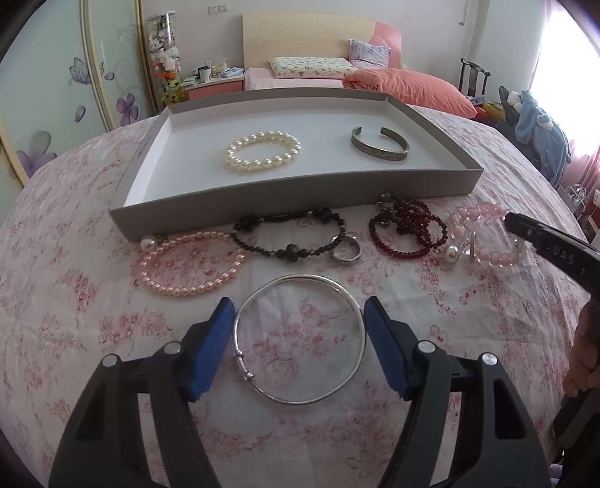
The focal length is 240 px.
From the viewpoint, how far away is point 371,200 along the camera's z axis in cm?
17.4

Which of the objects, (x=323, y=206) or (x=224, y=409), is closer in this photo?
(x=224, y=409)

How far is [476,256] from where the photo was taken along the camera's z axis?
150mm

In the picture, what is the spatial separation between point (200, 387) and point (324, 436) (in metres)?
0.07

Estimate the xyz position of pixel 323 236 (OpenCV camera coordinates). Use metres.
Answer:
(0.016, -0.005, 0.159)

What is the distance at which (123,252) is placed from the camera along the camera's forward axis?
143 mm

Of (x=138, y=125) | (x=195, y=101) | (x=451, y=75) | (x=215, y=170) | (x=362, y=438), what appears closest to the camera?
(x=362, y=438)

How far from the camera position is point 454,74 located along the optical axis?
1854 mm

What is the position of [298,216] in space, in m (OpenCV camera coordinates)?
(-0.001, -0.020, 0.166)

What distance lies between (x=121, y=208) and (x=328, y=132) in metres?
0.22

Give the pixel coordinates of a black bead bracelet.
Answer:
(290, 236)

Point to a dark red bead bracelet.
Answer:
[406,231]

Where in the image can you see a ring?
(346, 250)

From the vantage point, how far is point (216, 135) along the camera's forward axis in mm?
241

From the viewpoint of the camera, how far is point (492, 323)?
118 millimetres

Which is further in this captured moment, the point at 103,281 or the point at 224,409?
the point at 103,281

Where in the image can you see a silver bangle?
(301, 340)

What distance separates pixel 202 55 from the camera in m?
1.41

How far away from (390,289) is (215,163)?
0.19 metres

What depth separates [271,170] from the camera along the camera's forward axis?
19.9 centimetres

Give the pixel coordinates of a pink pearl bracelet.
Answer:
(188, 265)

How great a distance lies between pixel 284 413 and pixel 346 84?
163.8 cm

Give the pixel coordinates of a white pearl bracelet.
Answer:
(261,149)
